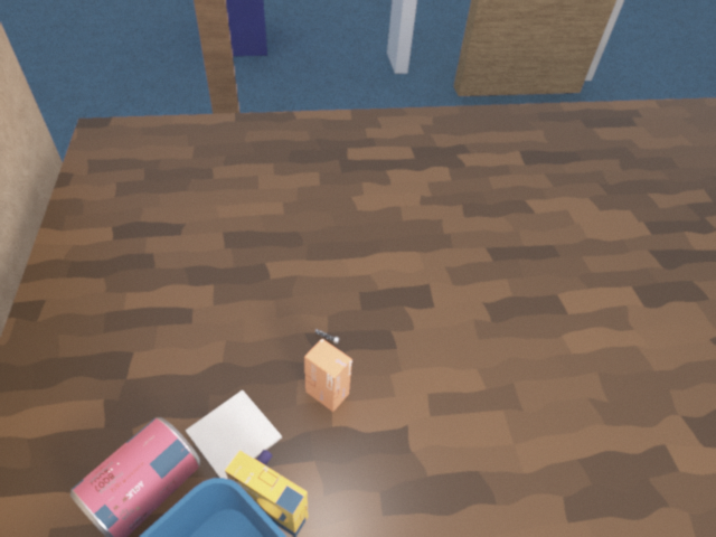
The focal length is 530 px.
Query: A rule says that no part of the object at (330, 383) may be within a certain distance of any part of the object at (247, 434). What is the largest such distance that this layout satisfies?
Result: 6.1 cm.
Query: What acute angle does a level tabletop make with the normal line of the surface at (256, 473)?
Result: 90°.
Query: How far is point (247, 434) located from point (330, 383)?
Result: 12.1 cm.
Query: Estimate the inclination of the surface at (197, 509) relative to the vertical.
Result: 0°.
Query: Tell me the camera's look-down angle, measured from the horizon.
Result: 48°.
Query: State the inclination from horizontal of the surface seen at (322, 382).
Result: 90°.
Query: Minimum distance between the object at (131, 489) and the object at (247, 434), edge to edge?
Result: 1.2 cm.
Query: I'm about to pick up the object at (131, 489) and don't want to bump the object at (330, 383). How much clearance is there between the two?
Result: 15.2 cm.
